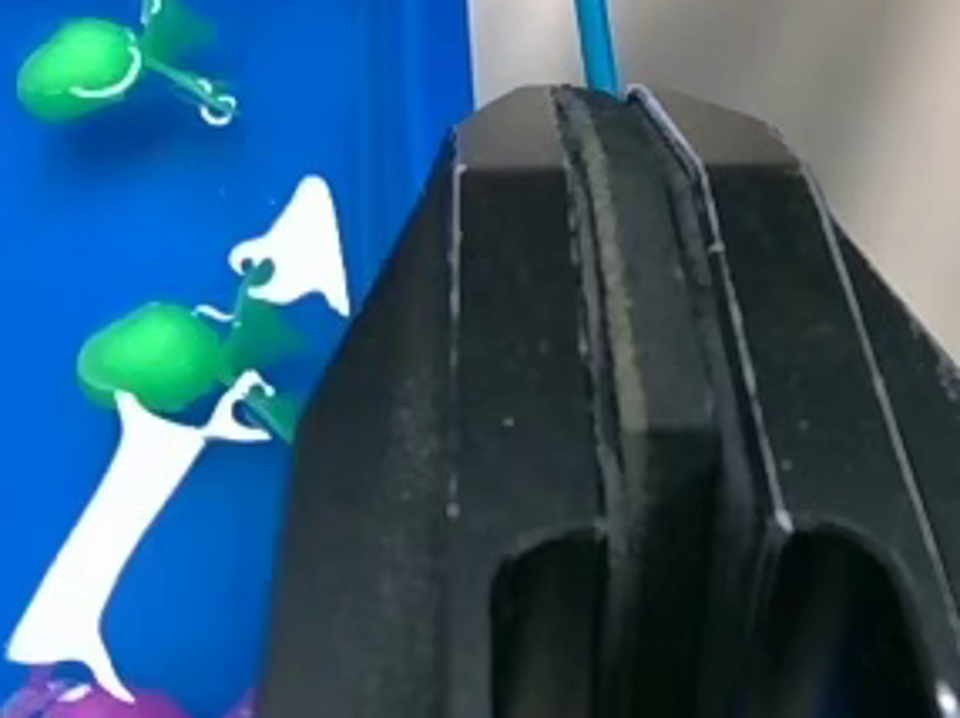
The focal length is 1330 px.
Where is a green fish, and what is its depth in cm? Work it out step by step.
Pixel: (88, 68)
Endpoints: (76, 119), (211, 30)
Span in the image = √((211 - 76)² + (119 - 30)²) = 162 px
Real span ≈ 3.2 cm
Distance from the camera = focal length · real span / span in the image = 1330 · 3.2 / 162 = 26.3 cm
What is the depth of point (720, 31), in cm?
30.6
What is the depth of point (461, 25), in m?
0.203
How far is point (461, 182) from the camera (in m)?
0.072
